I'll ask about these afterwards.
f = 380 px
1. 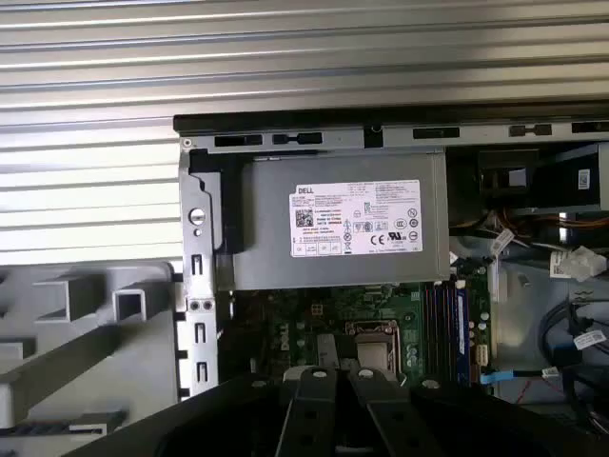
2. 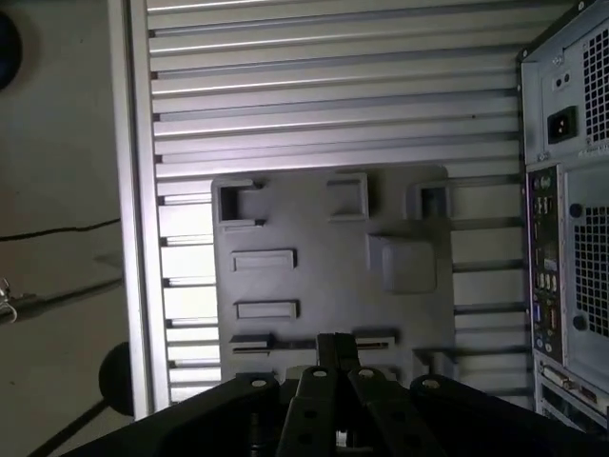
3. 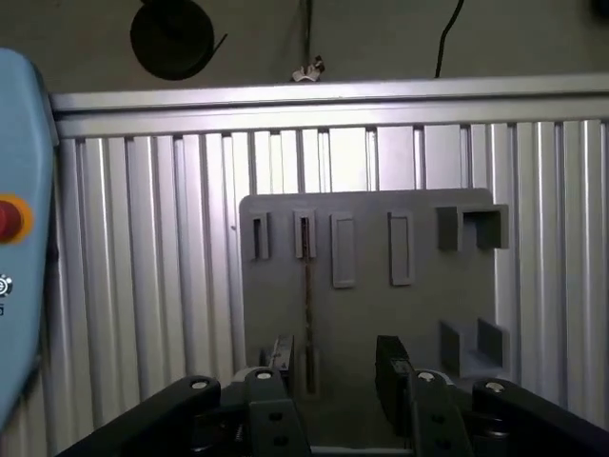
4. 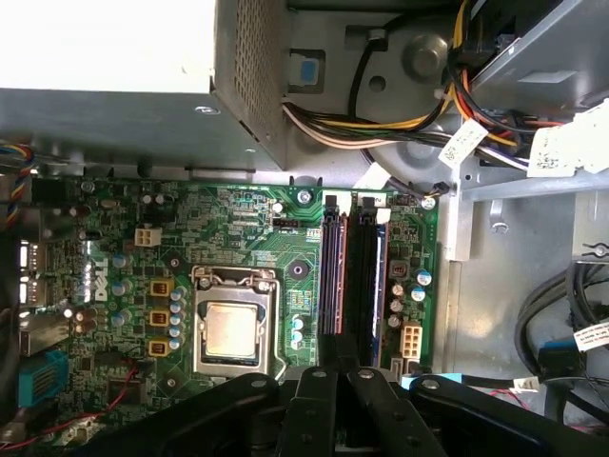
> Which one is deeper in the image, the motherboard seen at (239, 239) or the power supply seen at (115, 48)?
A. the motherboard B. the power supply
A.
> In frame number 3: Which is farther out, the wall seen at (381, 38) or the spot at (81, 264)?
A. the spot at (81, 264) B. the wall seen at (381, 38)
B.
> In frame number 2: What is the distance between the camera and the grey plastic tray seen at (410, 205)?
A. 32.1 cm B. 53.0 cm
A.
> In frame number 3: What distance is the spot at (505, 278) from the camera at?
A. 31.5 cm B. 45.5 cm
A.
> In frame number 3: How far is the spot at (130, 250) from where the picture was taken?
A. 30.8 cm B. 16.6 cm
A.
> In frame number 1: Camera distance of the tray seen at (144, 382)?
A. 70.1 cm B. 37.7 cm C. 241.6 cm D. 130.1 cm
B.
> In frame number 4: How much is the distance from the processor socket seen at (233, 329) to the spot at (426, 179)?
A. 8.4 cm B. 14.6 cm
B.
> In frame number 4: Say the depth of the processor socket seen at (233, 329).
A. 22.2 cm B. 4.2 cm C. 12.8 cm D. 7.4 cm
A.
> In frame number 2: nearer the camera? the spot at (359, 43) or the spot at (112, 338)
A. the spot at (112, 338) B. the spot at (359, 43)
B.
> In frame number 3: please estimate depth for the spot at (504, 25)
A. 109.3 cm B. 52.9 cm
A.
